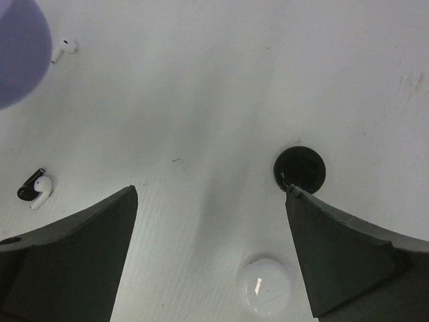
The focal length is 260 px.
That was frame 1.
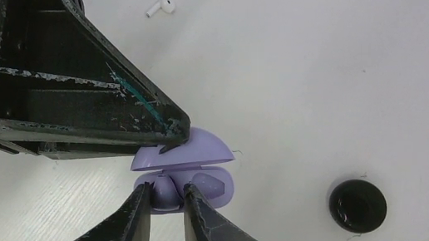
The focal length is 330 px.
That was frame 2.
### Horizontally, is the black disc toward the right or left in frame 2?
right

